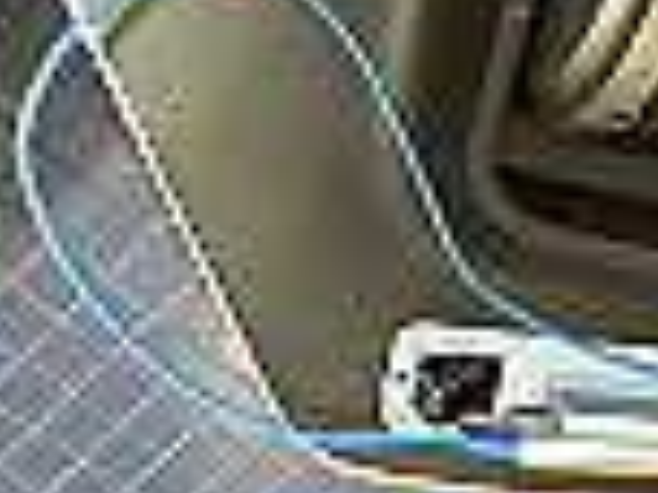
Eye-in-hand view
How far away does the spot at (610, 384) sit from the point where this was shot?
(a) 35 cm (b) 57 cm (c) 93 cm (d) 151 cm
a
If you measured from the camera, would the spot at (47, 462) or the spot at (532, 488) be closer?
(a) the spot at (532, 488) (b) the spot at (47, 462)
a
What is the range offset of the spot at (21, 237) behind the spot at (428, 56)?
(a) 54 cm (b) 13 cm (c) 33 cm (d) 21 cm
c
How far is the spot at (333, 281) from where the picture was taken?
(a) 33 cm (b) 20 cm (c) 95 cm (d) 56 cm
a
What depth would a depth sensor at the camera report for the spot at (393, 324)?
(a) 34 cm (b) 54 cm (c) 21 cm
a
How far apart are the spot at (428, 56) and the spot at (610, 384) in real space, point to point?
(a) 11 cm (b) 17 cm
b
How far does the spot at (532, 488) sit from the spot at (333, 281)?
(a) 25 cm (b) 14 cm
b
